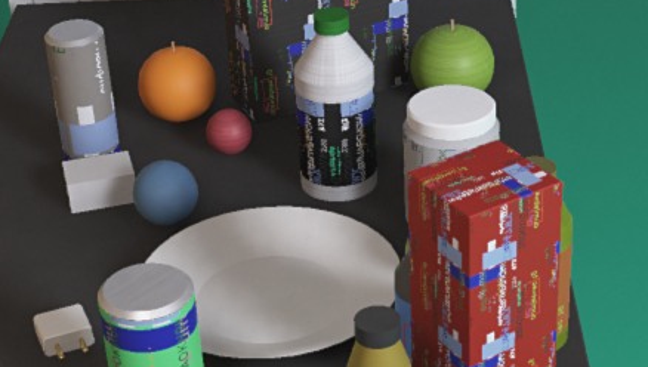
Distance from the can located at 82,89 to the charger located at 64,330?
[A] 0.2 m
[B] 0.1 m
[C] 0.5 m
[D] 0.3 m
[D] 0.3 m
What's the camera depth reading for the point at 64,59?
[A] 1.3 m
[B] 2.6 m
[A] 1.3 m
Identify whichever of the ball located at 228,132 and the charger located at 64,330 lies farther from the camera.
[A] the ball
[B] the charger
[A] the ball
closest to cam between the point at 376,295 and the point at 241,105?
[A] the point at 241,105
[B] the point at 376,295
[B] the point at 376,295
